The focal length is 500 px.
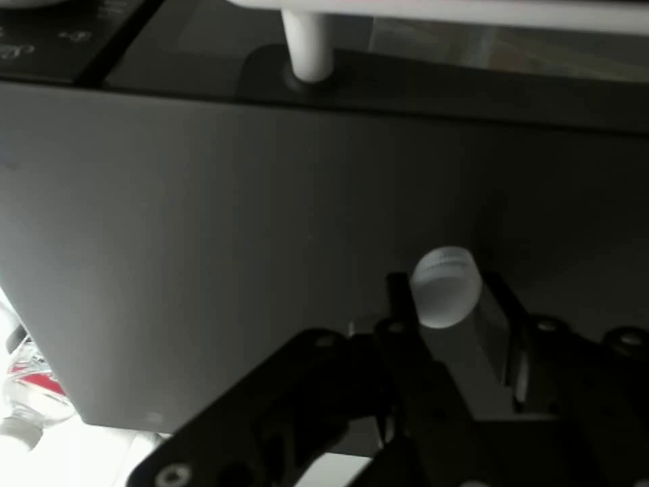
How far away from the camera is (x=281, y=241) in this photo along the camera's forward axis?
0.585ft

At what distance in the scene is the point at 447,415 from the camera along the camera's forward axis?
0.283ft

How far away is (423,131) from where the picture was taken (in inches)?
5.69

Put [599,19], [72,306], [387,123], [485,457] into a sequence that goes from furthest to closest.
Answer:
[72,306]
[387,123]
[599,19]
[485,457]

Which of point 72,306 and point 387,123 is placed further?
point 72,306

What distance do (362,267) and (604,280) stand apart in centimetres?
8.5

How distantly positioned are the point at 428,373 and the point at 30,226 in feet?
0.53

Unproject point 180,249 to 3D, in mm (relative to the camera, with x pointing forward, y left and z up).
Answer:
(188, 53, -2)

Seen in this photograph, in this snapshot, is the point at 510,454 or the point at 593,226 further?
the point at 593,226

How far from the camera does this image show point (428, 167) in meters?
0.15

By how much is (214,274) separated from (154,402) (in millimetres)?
105

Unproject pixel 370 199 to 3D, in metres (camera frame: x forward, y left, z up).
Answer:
(0.162, -0.015, 0.014)

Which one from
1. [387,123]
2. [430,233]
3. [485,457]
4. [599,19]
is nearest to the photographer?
[485,457]

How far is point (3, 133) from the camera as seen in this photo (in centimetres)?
16.6

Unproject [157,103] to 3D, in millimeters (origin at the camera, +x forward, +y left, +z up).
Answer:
(152, 50, 42)

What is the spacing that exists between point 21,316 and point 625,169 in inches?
9.56

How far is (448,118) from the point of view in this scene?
0.14 m

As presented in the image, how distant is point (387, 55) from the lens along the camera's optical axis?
0.16 metres

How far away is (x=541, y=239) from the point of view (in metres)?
0.16

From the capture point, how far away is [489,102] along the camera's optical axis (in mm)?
146

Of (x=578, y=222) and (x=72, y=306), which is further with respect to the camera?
(x=72, y=306)

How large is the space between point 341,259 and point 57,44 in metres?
0.12
